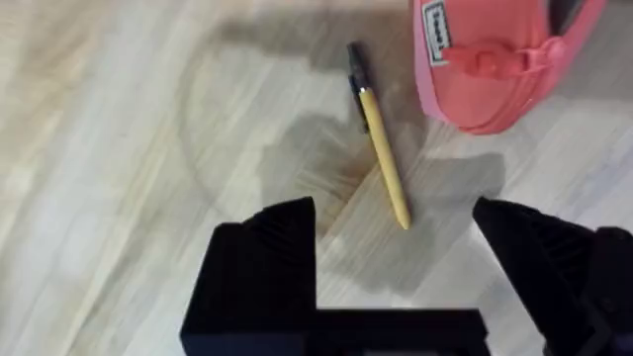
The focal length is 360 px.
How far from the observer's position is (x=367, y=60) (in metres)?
0.26

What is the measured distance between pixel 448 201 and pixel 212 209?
19.0 cm

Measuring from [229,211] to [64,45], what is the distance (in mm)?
175

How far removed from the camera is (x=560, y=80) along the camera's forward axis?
256mm

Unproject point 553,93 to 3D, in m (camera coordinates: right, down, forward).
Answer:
(0.172, -0.063, 0.258)

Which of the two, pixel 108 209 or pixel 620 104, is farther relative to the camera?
pixel 108 209

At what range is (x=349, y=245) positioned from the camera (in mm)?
297

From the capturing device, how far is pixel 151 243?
307 millimetres

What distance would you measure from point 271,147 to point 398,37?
12.2 cm

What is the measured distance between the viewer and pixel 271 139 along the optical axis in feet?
0.91

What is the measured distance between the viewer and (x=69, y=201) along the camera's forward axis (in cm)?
30.2

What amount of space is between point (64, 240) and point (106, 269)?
4.2cm

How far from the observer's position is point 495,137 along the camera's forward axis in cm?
26.8

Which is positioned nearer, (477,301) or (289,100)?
(289,100)

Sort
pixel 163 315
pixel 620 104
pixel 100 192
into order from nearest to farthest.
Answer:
pixel 620 104 → pixel 100 192 → pixel 163 315

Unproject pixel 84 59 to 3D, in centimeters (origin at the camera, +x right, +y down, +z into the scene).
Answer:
(-17.3, -9.2, 27.2)

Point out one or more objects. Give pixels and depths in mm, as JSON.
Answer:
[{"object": "yellow pen", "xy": [381, 153], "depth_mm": 267}]

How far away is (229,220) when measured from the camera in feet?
0.98
